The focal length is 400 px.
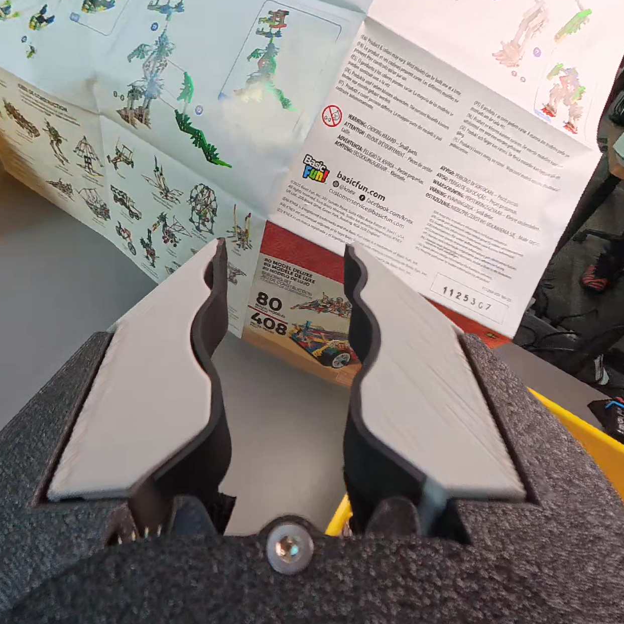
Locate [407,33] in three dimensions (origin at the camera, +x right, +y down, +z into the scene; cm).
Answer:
(6.1, -18.3, 25.7)

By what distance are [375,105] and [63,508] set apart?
281mm

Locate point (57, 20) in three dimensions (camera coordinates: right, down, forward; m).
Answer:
(-0.223, -0.255, 0.324)

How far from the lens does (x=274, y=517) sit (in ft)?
0.966

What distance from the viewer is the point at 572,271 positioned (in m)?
2.120

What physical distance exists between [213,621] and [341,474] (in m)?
0.301

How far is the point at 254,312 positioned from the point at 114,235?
18.8 cm

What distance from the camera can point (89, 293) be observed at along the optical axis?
14.87 inches

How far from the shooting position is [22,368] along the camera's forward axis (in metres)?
0.313

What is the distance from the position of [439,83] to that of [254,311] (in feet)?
0.737

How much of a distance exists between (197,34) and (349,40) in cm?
11.8

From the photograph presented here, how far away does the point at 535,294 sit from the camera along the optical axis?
182.9 cm

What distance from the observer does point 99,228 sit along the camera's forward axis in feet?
1.405

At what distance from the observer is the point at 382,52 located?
0.259 metres

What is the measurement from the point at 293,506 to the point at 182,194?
0.841ft

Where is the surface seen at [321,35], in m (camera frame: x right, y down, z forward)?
(0.005, -0.185, 0.260)

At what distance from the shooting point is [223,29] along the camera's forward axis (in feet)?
0.916

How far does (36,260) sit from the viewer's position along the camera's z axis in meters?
0.386
